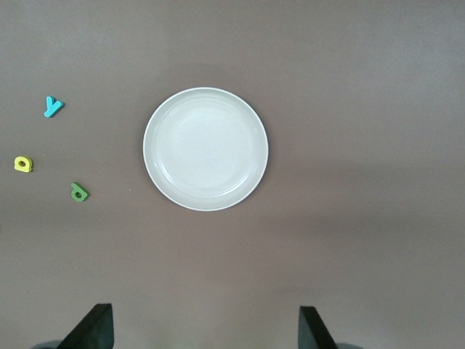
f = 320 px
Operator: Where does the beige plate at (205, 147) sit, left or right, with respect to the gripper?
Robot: left
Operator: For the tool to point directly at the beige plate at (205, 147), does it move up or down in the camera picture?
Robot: up
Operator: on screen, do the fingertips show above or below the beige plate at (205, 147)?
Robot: below
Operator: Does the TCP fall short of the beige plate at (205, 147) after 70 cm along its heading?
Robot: nope
